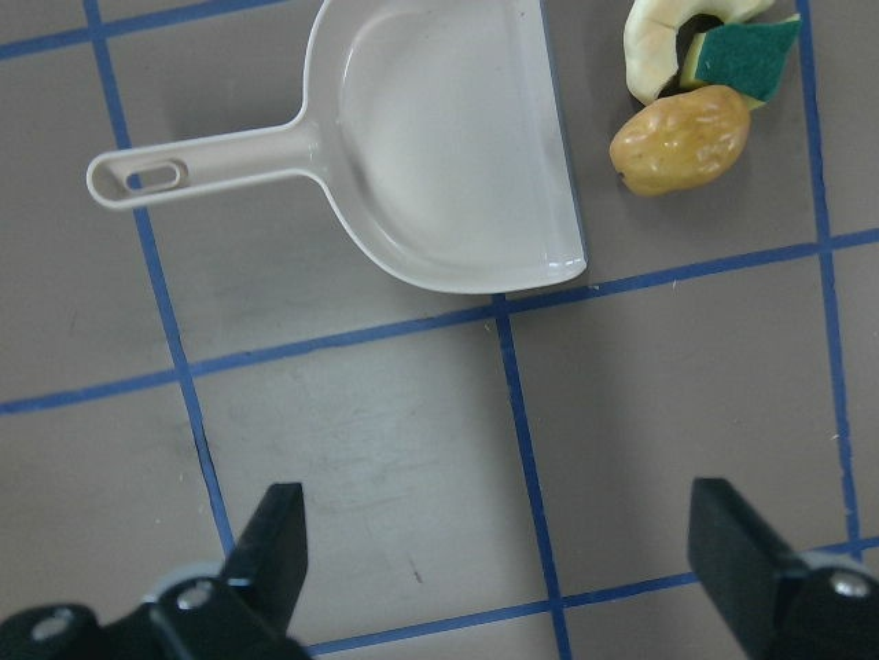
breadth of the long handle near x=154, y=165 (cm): 3.0
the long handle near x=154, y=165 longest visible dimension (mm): 133
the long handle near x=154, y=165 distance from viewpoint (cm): 36.9
